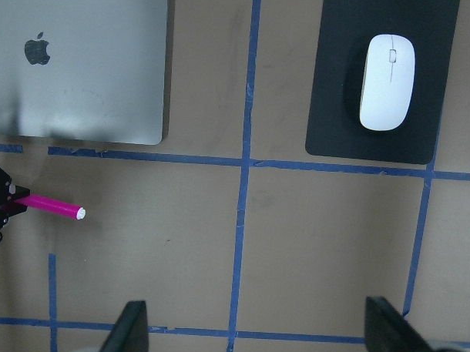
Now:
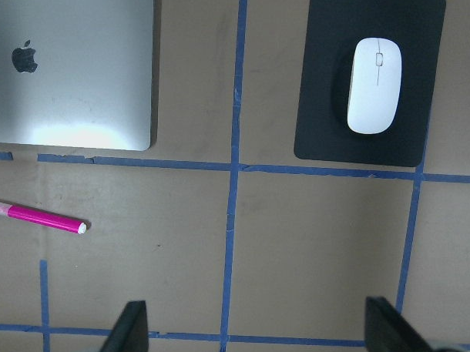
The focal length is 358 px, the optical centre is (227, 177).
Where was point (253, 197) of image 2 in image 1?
[264, 193]
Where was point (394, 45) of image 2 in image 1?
[407, 42]
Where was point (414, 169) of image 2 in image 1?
[425, 167]
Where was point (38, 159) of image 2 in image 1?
[49, 153]
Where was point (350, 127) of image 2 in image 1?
[362, 123]
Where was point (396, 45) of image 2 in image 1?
[409, 41]
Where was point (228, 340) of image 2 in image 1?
[236, 335]
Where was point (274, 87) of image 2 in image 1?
[287, 82]
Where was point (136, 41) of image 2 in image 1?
[149, 35]
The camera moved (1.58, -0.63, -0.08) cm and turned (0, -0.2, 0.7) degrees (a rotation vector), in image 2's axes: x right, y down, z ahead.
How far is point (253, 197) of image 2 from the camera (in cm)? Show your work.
Match in image 1: (264, 193)
Lens distortion: small
Without the rotation = (264, 193) rotated by (0, 0.2, -0.7) degrees = (265, 193)
Parallax in x = 265 - 253 = 12 px
Pixels from centre = 265 - 227 = 38 px
Depth = (focal length * move right - pixels from centre * move ahead) / parallax = (358 * 1.58 - 38 * (-0.08)) / 12 = (565.64 - (-3.04)) / 12 = 568.68 / 12 = 47.4 cm
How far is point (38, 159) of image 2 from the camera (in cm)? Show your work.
Match in image 1: (49, 153)
Lens distortion: small
Without the rotation = (49, 153) rotated by (0, 0.2, -0.7) degrees = (50, 155)
Parallax in x = 50 - 38 = 12 px
Pixels from centre = 50 - 227 = -177 px
Depth = (focal length * move right - pixels from centre * move ahead) / parallax = (358 * 1.58 - (-177) * (-0.08)) / 12 = (565.64 - 14.16) / 12 = 551.48 / 12 = 46.0 cm
